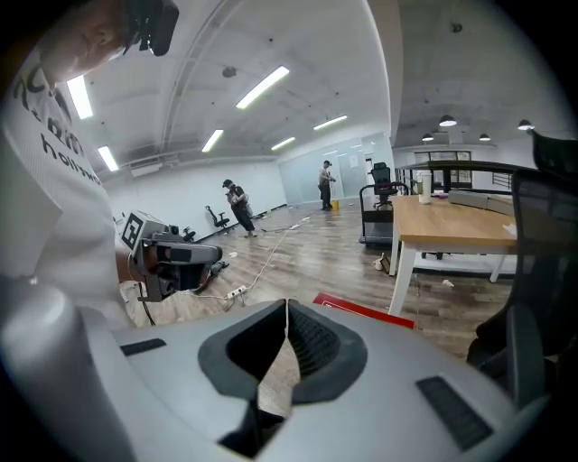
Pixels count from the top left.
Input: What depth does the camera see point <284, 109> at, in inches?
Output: 141.5 in
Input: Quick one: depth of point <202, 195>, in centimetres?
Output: 445.6 cm
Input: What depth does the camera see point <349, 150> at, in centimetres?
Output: 454.0 cm
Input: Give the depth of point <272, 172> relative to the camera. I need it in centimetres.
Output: 649.1 cm
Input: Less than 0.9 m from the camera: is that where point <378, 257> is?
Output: no
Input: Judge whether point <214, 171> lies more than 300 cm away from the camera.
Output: yes
